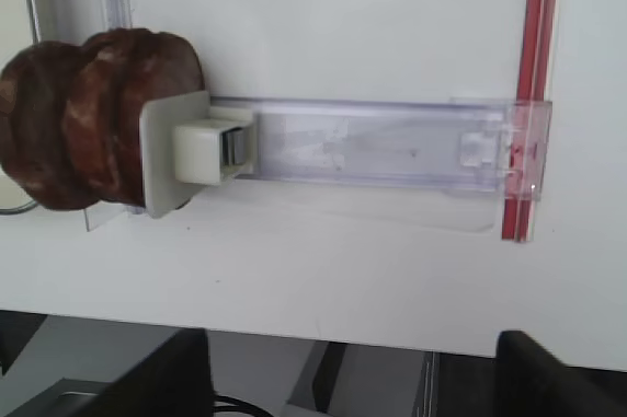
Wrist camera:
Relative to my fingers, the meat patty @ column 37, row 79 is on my left.
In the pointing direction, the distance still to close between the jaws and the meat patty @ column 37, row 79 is 8 centimetres.
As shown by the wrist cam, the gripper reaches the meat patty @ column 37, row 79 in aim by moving up.
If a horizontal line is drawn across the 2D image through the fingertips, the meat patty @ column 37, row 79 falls above it.
